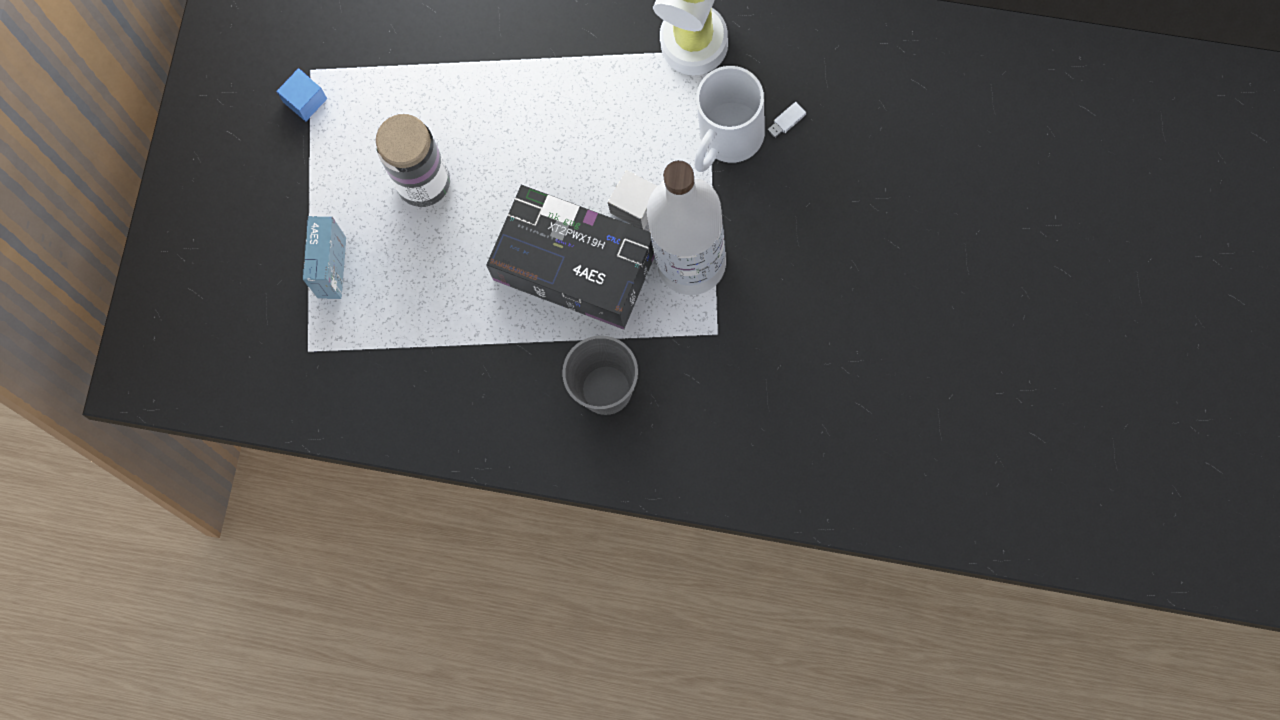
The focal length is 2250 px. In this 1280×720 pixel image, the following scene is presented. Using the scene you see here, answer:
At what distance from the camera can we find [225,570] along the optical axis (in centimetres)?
328.5

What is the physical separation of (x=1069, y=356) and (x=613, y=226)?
0.510 m

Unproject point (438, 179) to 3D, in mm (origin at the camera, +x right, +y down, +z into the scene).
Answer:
(-220, -197, 2448)

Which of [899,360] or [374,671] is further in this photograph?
[374,671]

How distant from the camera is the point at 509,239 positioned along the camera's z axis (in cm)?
242.3

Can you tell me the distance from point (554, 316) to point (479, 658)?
914mm

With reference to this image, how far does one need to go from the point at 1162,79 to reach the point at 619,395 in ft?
2.283

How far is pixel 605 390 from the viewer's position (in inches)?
95.92

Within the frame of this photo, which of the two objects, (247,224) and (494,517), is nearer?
(247,224)

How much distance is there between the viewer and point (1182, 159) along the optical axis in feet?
8.074

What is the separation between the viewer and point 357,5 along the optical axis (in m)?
2.567

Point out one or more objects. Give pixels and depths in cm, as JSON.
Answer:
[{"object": "bottle", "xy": [686, 231], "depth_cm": 226.0}, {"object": "mug", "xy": [729, 116], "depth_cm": 250.1}]

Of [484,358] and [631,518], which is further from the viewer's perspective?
[631,518]

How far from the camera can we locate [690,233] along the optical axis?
2.264 metres

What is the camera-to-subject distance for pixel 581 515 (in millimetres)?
3271

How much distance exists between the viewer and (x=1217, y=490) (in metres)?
2.372

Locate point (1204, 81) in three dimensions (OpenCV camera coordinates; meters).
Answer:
(0.623, -0.308, 2.481)

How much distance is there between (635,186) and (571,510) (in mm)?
925
